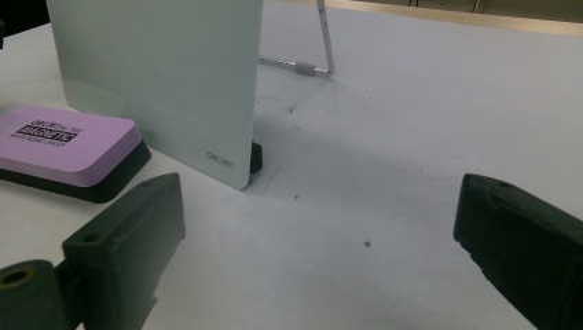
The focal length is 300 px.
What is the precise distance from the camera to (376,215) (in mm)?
156

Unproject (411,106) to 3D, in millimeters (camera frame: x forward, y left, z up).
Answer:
(226, -91, 44)

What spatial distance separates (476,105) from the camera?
222mm

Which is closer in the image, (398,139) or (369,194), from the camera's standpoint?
(369,194)

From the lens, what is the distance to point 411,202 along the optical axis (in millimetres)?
160

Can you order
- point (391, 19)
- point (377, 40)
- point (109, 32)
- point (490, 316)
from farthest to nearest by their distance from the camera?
point (391, 19) > point (377, 40) > point (109, 32) > point (490, 316)

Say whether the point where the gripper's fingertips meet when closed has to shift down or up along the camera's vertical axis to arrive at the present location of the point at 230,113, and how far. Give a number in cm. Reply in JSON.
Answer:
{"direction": "up", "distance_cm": 3.4}

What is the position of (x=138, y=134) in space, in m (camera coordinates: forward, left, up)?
(0.188, 0.096, 0.019)

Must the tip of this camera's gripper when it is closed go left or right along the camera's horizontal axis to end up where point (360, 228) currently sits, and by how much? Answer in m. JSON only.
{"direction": "right", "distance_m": 0.026}

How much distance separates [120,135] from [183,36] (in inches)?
2.74

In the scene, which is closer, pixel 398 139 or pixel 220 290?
pixel 220 290

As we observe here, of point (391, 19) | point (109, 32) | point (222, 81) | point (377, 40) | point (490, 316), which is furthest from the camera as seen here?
point (391, 19)

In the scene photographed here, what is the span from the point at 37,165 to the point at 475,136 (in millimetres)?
264

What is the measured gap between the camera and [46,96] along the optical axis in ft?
0.922

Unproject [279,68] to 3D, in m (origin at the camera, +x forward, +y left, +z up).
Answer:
(0.288, 0.011, 0.093)

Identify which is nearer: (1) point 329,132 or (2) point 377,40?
(1) point 329,132

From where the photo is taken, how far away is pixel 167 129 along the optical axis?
19.5 cm

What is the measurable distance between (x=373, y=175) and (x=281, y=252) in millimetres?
73

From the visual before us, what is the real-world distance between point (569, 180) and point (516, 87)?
4.06 inches

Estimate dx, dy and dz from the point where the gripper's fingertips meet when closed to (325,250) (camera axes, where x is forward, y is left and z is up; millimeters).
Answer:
(30, -7, -34)

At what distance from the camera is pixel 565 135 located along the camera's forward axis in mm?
192

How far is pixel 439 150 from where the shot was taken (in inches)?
7.44

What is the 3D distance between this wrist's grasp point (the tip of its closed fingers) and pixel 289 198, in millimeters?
58

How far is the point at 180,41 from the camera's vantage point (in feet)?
0.534

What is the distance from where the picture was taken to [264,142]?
208 mm

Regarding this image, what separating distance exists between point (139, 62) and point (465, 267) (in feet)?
0.698

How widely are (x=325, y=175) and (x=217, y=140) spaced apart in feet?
0.217
